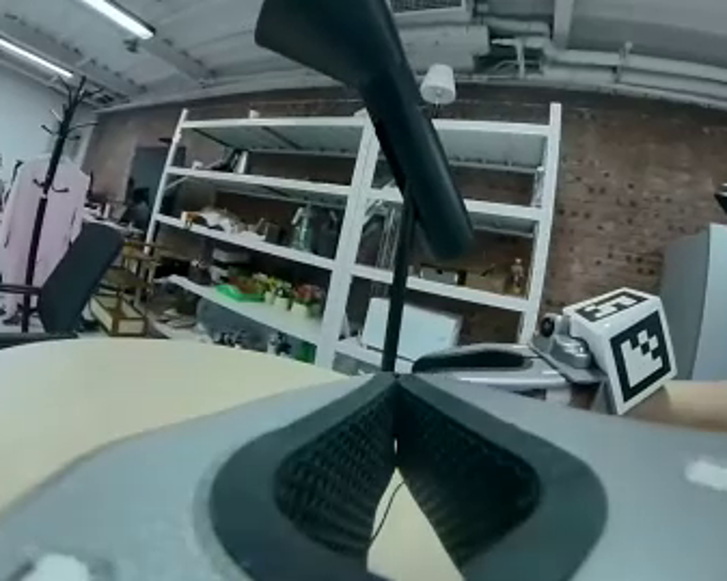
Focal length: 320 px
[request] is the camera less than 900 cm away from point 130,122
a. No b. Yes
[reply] b
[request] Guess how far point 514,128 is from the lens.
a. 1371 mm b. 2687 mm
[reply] a
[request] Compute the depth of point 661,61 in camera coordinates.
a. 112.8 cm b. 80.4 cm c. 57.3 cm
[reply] a
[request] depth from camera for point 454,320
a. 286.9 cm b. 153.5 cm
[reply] b
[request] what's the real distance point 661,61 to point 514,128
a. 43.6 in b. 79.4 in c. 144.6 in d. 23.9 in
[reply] a
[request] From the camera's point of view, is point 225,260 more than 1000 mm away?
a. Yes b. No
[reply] a
